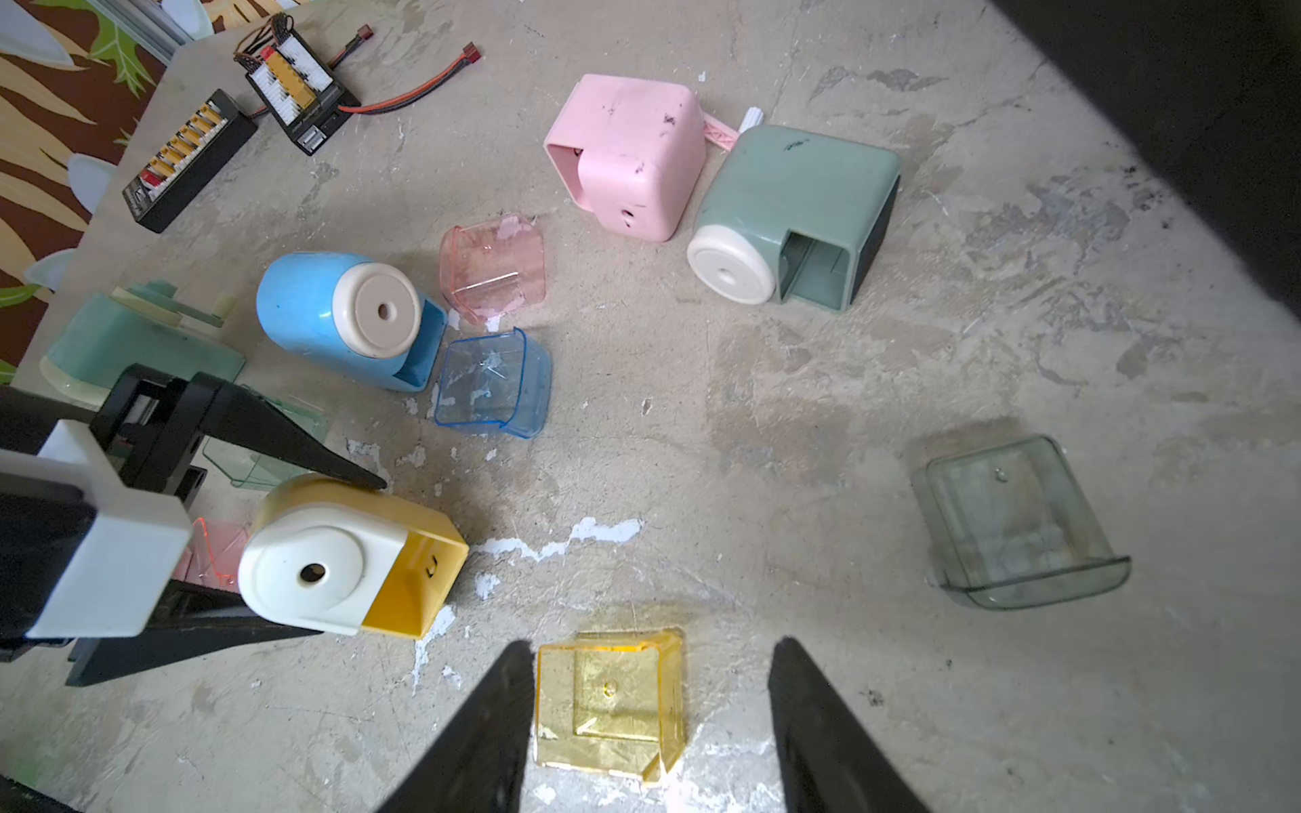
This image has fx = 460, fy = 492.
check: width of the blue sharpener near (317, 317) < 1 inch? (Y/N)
N.
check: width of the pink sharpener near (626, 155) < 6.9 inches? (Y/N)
Y.
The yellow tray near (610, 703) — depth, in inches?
Roughly 8.6 inches.
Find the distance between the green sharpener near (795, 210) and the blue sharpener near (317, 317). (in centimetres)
24.3 centimetres
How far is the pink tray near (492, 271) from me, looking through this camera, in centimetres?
The depth is 32.0 centimetres.
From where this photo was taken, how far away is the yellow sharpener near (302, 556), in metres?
Close to 0.183 metres.
